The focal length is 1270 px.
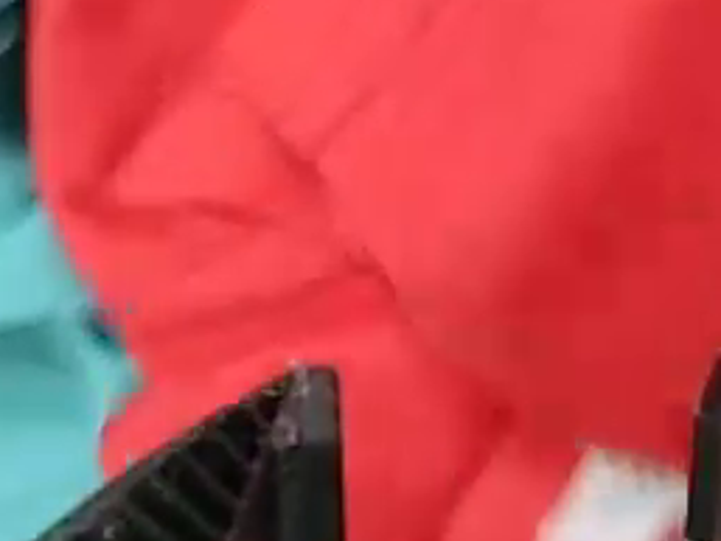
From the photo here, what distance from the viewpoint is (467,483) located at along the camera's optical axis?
0.169 m

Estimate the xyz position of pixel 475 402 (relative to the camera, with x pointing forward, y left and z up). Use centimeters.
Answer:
(16.1, -1.4, -1.6)

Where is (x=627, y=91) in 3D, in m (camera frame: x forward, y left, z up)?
(0.122, -0.026, 0.017)

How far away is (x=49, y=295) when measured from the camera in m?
0.163

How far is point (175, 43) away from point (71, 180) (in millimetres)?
21

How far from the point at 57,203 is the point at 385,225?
4.2 cm

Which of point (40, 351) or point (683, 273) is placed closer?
point (683, 273)

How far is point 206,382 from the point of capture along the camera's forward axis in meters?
0.163

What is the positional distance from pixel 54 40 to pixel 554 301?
63mm

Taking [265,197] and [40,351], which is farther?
[40,351]

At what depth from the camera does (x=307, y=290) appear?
0.524 ft

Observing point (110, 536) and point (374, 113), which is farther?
point (374, 113)

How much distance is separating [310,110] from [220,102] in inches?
0.51

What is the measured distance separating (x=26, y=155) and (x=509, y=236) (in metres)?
0.062

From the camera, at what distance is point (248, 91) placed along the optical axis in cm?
15.0

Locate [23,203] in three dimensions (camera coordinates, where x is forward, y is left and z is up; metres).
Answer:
(0.163, 0.043, 0.009)

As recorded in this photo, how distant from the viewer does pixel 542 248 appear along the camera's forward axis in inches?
5.25

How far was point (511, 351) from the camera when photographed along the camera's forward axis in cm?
14.0

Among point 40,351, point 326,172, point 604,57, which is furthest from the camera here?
point 40,351

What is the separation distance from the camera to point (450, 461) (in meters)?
0.165

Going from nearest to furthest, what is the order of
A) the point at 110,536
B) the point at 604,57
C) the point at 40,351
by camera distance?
1. the point at 110,536
2. the point at 604,57
3. the point at 40,351

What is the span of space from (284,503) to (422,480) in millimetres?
53

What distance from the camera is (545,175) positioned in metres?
0.129
